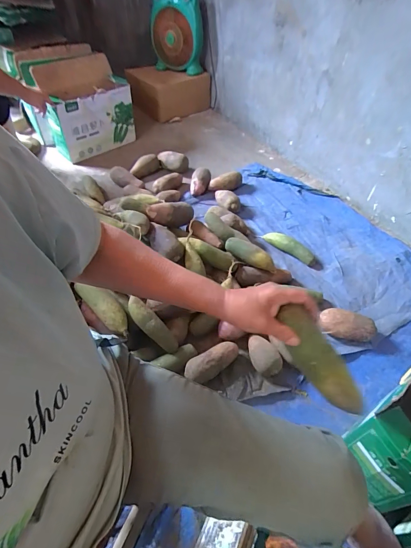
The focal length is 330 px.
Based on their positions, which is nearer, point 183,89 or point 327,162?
point 327,162

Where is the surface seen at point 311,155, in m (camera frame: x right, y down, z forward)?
(0.463, -0.517, 1.428)

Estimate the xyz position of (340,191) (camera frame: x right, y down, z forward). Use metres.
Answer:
(0.564, -0.343, 1.368)

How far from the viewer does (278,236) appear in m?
1.16

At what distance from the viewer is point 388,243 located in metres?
1.20

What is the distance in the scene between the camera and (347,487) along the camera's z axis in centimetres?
33.3

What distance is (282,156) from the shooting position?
1536 mm

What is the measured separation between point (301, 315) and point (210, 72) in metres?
1.49

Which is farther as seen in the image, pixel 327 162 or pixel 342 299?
pixel 327 162

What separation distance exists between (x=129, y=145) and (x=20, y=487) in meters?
1.43

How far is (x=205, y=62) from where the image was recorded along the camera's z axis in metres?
1.50

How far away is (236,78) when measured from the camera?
4.916 ft

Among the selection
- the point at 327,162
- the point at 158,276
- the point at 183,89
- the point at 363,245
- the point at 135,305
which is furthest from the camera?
the point at 183,89

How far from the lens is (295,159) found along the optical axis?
4.861 feet

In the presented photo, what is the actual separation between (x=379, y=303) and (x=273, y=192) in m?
0.61

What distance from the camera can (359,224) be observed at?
1.26 m

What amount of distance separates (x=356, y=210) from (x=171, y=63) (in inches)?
42.98

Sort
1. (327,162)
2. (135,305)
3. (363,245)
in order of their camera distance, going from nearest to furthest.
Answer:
(135,305) < (363,245) < (327,162)

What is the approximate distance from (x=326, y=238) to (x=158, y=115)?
3.307 ft

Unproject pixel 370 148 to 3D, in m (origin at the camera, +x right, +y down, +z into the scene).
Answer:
(0.607, -0.461, 1.206)

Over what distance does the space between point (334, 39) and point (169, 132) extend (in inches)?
31.77

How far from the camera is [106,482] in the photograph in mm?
354

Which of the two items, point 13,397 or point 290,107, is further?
point 290,107
